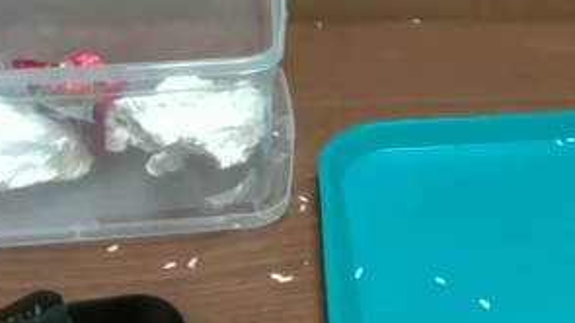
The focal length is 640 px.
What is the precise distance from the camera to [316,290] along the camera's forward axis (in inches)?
12.94

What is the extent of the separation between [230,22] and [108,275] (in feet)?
0.71

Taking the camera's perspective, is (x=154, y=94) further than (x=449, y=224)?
No

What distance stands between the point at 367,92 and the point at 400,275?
201 millimetres

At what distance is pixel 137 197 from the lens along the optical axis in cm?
36.4

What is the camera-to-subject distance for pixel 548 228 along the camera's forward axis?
349mm

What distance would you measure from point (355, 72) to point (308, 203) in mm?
174

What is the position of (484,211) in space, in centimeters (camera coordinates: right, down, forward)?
(11.6, 2.9, 36.5)

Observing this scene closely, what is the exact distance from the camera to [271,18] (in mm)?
353

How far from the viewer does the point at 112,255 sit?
1.174 feet

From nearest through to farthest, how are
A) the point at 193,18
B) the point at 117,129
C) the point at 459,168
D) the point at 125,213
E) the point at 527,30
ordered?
1. the point at 117,129
2. the point at 125,213
3. the point at 459,168
4. the point at 193,18
5. the point at 527,30

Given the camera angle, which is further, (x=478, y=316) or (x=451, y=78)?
(x=451, y=78)

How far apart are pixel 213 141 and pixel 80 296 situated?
0.10 m

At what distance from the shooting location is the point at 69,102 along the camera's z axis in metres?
0.32

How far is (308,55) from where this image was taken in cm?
54.9

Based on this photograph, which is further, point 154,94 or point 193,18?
point 193,18

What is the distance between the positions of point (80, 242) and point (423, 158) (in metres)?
0.21

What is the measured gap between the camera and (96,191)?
1.185ft

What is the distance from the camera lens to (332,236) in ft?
1.11

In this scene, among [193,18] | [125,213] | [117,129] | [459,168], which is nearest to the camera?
[117,129]

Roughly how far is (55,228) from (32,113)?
0.07 metres

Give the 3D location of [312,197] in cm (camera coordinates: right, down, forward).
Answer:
(1.7, 2.1, 39.1)

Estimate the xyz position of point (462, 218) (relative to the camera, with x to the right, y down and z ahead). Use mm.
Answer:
(102, 33, 360)
